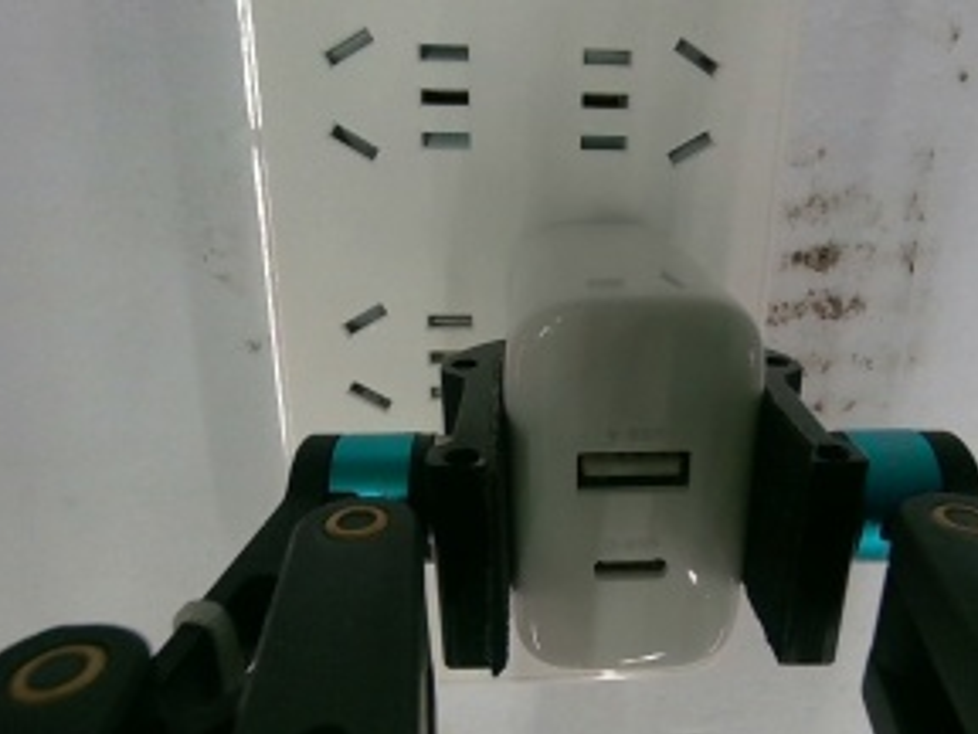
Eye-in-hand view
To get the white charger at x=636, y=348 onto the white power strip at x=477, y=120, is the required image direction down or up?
up
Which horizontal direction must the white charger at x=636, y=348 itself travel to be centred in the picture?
left
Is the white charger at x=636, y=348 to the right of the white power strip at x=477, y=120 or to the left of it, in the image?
right
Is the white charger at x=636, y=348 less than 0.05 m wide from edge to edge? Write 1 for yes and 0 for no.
1
